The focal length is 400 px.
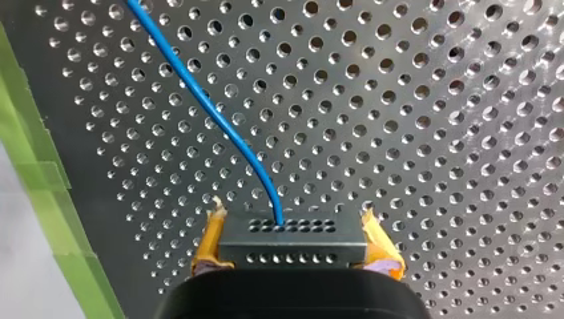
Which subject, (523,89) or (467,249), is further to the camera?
(467,249)

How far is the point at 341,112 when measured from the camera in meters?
0.26

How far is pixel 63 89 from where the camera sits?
28.3 centimetres

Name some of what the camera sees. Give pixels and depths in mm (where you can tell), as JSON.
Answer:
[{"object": "black connector", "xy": [293, 233], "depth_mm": 112}, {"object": "blue cable", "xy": [200, 93]}]

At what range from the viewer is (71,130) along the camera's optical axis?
0.30m

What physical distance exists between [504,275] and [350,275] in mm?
279

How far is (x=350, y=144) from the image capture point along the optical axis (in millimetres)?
277

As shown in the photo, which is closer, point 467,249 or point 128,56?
point 128,56

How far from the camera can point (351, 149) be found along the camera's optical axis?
27.6 cm

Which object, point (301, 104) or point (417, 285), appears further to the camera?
point (417, 285)

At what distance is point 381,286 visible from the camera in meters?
0.08

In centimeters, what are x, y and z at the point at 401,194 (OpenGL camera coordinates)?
(8.4, -1.7, -28.7)

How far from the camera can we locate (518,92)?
0.24 meters

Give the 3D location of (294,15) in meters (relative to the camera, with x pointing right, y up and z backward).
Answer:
(0.006, 0.093, -0.240)

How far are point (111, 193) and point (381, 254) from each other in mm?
266

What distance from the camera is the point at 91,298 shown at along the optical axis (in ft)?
1.26

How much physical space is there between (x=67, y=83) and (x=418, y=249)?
283 millimetres

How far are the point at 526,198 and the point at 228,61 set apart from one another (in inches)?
8.80
